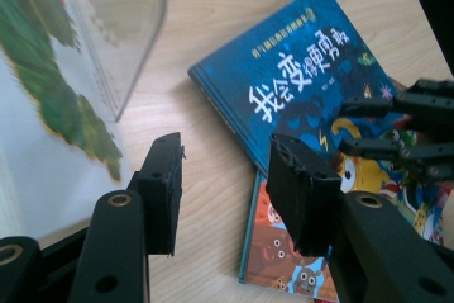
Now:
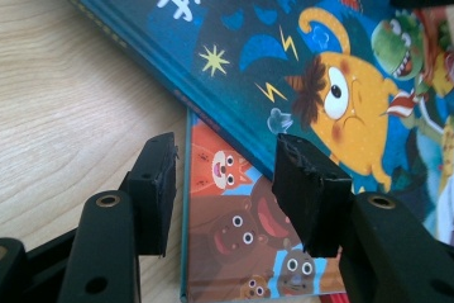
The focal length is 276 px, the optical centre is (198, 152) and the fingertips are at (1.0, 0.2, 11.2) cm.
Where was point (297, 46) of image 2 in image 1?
[328, 143]
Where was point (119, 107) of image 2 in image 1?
[218, 161]
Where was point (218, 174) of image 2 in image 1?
[270, 213]
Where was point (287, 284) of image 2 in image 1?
[299, 287]
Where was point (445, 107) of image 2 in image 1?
[422, 195]
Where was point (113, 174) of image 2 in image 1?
[210, 200]
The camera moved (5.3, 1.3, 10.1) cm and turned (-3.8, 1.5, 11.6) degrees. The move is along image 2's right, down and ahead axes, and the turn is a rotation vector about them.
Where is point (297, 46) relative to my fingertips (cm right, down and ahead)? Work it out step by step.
Same point in image 1: (328, 143)
Lens distortion: small
Without the rotation = (328, 143) rotated by (3.8, -1.5, -11.6) degrees = (314, 100)
Parallax in y = 100 − 46 = 54 px
Pixels from centre = 100 − 152 = -52 px
Depth = (focal length × move down − pixels from centre × move ahead) / parallax = (276 × 1.3 − (-52) × 10.1) / 54 = (358.8 − (-525.2)) / 54 = 884 / 54 = 16.4 cm
Right of the camera = (x − centre x) × depth / focal length = (297 − 198) × 16.4 / 276 = 5.9 cm
Down from the camera = (y − centre y) × depth / focal length = (46 − 152) × 16.4 / 276 = -6.3 cm
From the fingertips = (right, down, depth) − fingertips = (5.9, -6.3, 16.4) − (1.0, 0.2, 11.2) = (4.9, -6.5, 5.2) cm
Between the fingers? no
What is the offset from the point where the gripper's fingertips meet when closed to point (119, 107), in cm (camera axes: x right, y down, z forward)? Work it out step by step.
Same point in image 1: (218, 161)
Lens distortion: small
Without the rotation = (218, 161) rotated by (3.8, -1.5, -11.6) degrees = (210, 139)
Parallax in x = 210 − 119 = 91 px
Pixels from centre = 210 − 198 = 12 px
Depth = (focal length × move right − pixels from centre × move ahead) / parallax = (276 × 5.3 − 12 × 10.1) / 91 = (1462.8 − 121.2) / 91 = 1341.6 / 91 = 14.7 cm
Right of the camera = (x − centre x) × depth / focal length = (119 − 198) × 14.7 / 276 = -4.2 cm
Down from the camera = (y − centre y) × depth / focal length = (107 − 152) × 14.7 / 276 = -2.4 cm
From the fingertips = (right, down, depth) − fingertips = (-4.2, -2.4, 14.7) − (1.0, 0.2, 11.2) = (-5.2, -2.6, 3.5) cm
Between the fingers? no
